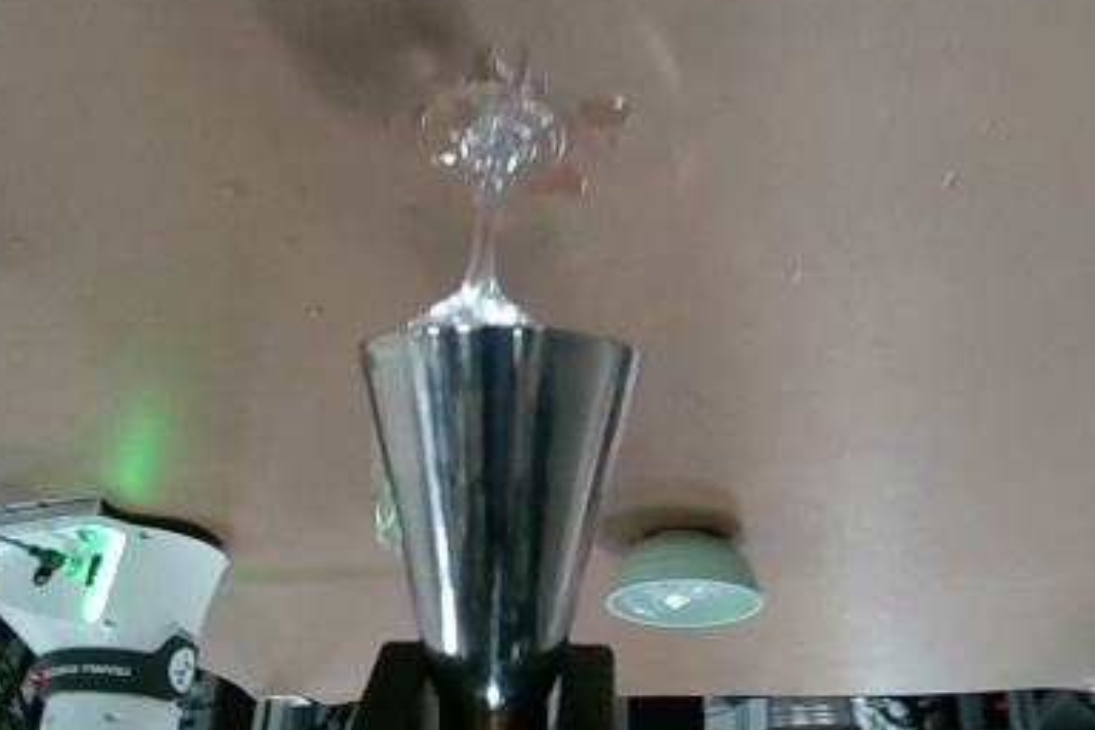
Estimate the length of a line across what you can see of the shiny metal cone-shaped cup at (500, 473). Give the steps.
Real span ≈ 5.1 cm
Endpoints: (500, 329), (500, 711)
Span in pixels = 711 − 329 = 382 px
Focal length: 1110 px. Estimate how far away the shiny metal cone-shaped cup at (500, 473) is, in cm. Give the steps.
Distance = focal length × real span ÷ span in pixels = 1110 × 5.1 ÷ 382 = 14.8 cm
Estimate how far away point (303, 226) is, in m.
0.580
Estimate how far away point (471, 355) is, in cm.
14.4
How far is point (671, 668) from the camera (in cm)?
139.9
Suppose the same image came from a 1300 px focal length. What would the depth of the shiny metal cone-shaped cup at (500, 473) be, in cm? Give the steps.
Distance = focal length × real span ÷ span in pixels = 1300 × 5.1 ÷ 382 = 17.4 cm
